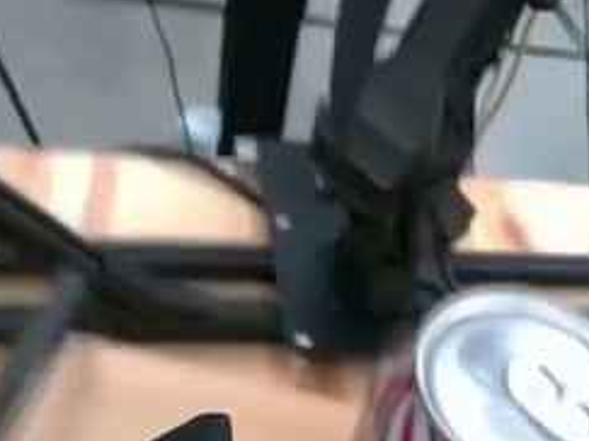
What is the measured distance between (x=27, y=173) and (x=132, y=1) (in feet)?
6.808

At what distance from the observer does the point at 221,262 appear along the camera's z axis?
1.733 feet

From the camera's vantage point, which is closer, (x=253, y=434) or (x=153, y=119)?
(x=253, y=434)

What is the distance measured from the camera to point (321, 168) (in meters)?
0.463

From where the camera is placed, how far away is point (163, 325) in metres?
0.475

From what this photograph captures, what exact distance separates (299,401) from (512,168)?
1.918 meters

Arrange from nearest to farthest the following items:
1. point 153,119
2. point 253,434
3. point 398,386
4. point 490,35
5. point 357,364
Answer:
point 398,386 → point 253,434 → point 490,35 → point 357,364 → point 153,119

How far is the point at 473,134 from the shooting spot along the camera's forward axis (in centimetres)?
43.6

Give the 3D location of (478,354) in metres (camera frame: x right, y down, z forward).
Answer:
(0.040, 0.029, 0.166)

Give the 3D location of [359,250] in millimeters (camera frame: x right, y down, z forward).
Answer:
(42, 19, 488)

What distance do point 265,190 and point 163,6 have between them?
6.843 ft

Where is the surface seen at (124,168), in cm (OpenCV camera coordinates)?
(-12.2, -3.7, 60.8)

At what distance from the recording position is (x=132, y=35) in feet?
7.823

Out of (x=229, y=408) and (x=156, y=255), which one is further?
(x=156, y=255)

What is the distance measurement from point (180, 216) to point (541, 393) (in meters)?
0.440

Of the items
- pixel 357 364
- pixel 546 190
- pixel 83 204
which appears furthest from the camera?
pixel 546 190

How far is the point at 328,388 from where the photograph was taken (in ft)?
1.534

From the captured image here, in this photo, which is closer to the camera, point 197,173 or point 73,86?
point 197,173

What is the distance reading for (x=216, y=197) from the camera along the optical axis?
0.600 meters

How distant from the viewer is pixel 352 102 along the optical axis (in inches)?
6.90

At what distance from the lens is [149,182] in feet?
1.967

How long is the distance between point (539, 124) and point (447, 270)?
1.964 metres

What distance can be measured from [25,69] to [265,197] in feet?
5.772
